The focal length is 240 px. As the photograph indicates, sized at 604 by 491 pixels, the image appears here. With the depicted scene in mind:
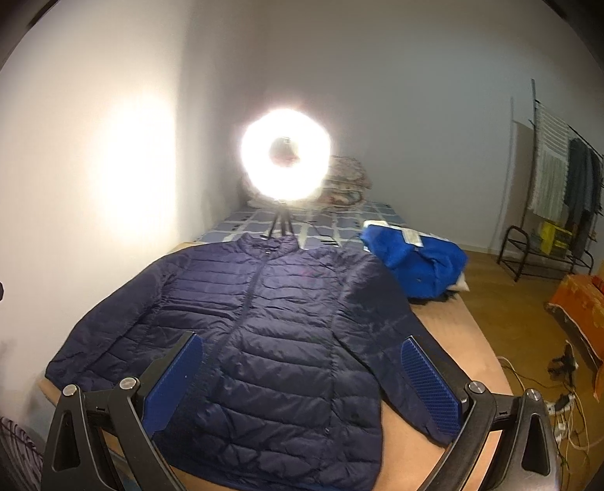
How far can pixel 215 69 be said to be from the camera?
0.883 meters

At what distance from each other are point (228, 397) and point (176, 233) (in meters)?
0.713

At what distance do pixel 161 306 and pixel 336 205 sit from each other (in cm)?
107.1

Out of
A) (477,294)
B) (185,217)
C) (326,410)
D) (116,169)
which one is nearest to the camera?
(326,410)

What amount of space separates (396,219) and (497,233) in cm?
134.3

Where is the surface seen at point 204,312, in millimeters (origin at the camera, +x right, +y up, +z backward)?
(-217, -147, -485)

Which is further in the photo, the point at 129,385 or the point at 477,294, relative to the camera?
the point at 477,294

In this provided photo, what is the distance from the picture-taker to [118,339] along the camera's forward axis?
374 mm

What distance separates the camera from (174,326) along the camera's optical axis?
17.14 inches

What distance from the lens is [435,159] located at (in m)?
1.571

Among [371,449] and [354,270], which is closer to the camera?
[371,449]

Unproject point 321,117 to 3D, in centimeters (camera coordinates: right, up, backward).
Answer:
(14.6, 93.8, -158.3)

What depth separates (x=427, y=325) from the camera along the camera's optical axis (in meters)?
0.478

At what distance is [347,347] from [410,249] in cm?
33.1

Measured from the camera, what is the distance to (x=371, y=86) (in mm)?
1434

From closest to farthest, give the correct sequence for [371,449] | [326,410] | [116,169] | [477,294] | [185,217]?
[371,449]
[326,410]
[116,169]
[185,217]
[477,294]

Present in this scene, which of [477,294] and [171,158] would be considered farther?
[477,294]

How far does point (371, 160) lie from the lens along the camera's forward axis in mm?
1661

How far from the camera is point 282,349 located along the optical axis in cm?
39.1

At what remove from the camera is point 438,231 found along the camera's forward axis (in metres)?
1.793

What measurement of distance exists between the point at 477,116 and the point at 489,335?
166.0 centimetres

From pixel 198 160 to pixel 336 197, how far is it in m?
0.758

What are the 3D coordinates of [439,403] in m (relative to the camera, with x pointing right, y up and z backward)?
(0.052, -0.058, -0.064)
